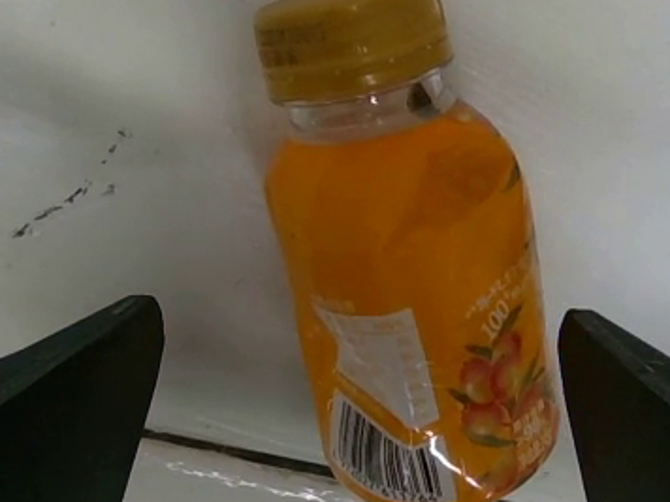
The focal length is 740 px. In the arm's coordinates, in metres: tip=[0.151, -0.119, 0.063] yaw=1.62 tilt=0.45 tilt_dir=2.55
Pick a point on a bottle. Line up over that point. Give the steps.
Bottle: pixel (396, 192)
Spot straight below the gripper: (354, 316)
Error right in the picture: about 0.010 m
Error up in the picture: about 0.024 m
Picture right, in the arm's axes = (cos(yaw), sin(yaw)) = (cos(1.62), sin(1.62)) = (-0.049, 0.999)
Picture up, in the arm's axes = (-sin(yaw), cos(yaw)) = (-0.999, -0.049)
Move = error right * picture right + error up * picture up = 0.010 * (-0.049, 0.999) + 0.024 * (-0.999, -0.049) = (-0.024, 0.009) m
New position = tip + move = (0.151, -0.119) + (-0.024, 0.009) = (0.127, -0.110) m
Distance to move = sqrt((-0.024)^2 + 0.009^2) = 0.026 m
Lined up before the move (within 0.02 m)? 0.026 >= 0.02, so no
